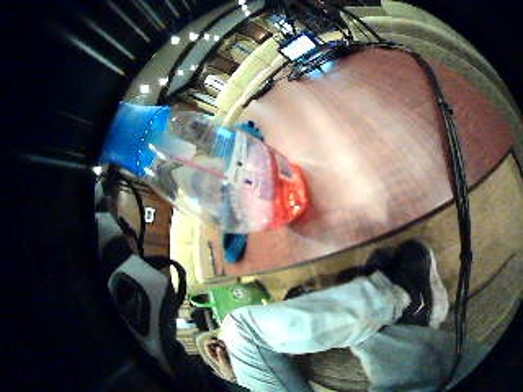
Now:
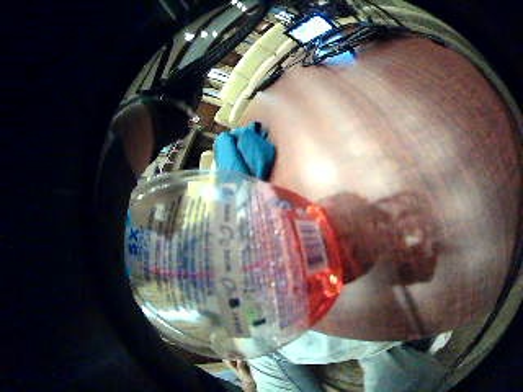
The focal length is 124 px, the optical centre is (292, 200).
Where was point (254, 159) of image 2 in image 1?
hidden
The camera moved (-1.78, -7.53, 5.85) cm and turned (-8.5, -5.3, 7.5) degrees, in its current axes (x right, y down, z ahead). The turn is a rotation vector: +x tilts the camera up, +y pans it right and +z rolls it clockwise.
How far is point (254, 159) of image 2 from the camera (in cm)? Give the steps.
Same point in image 1: hidden, so can't triangulate
Depth by eye ≈ 17.4 cm
